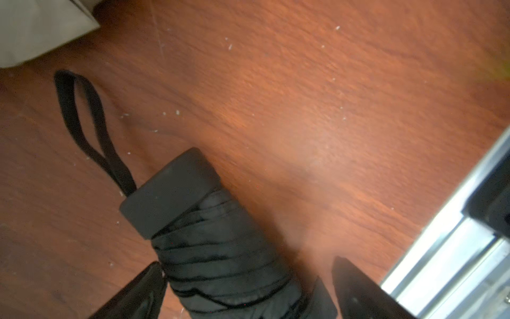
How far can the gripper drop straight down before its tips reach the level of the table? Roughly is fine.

Approx. 0.03 m

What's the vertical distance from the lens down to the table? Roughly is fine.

Approx. 0.11 m

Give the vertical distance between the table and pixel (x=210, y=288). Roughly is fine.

Approx. 0.03 m

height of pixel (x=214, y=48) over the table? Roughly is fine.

Approx. 0.00 m

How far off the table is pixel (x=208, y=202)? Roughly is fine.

Approx. 0.02 m

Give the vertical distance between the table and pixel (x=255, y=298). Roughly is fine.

Approx. 0.03 m

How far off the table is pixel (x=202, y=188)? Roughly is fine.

Approx. 0.02 m

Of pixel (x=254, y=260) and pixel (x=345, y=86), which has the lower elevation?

Pixel (x=345, y=86)

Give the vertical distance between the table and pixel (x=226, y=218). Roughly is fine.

Approx. 0.02 m

